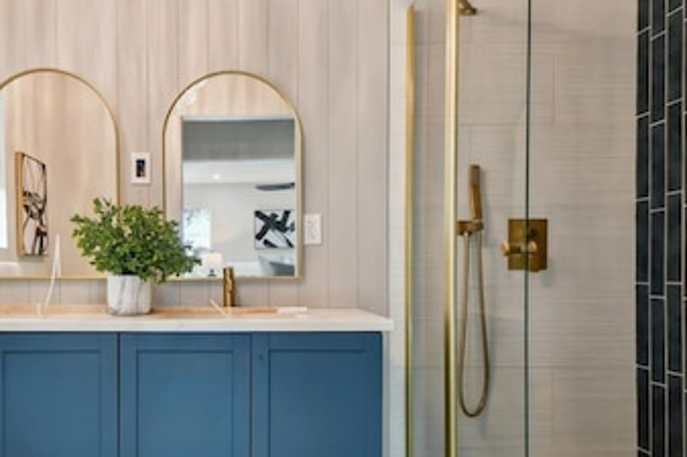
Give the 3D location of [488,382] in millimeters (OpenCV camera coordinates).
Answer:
(401, 442, 1851)

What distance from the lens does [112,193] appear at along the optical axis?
7.59 feet

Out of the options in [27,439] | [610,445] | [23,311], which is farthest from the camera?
[610,445]

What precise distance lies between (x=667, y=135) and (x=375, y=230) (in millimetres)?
1063

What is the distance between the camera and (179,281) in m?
2.37

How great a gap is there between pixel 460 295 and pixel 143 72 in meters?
1.42

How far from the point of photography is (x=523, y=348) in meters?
1.71

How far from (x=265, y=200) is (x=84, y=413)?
1.05m

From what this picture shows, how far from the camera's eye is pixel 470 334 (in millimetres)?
1940

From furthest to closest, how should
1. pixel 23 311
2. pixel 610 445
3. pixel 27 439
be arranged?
pixel 610 445 > pixel 23 311 > pixel 27 439

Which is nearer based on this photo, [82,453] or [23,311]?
[82,453]

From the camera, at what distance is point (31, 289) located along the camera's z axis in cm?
227

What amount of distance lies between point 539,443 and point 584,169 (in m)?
1.08

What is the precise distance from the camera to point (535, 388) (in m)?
2.29

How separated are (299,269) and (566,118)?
112 cm

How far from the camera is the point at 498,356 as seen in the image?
1828 millimetres

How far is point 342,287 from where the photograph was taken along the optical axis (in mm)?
2477

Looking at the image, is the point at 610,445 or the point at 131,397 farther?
the point at 610,445

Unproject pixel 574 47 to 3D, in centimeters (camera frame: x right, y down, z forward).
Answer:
(82, -65, 257)

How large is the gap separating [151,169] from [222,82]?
16.8 inches

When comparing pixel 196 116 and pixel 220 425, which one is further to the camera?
pixel 196 116

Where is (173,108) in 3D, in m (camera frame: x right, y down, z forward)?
(-0.65, -0.45, 2.39)

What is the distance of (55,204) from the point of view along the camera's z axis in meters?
2.28
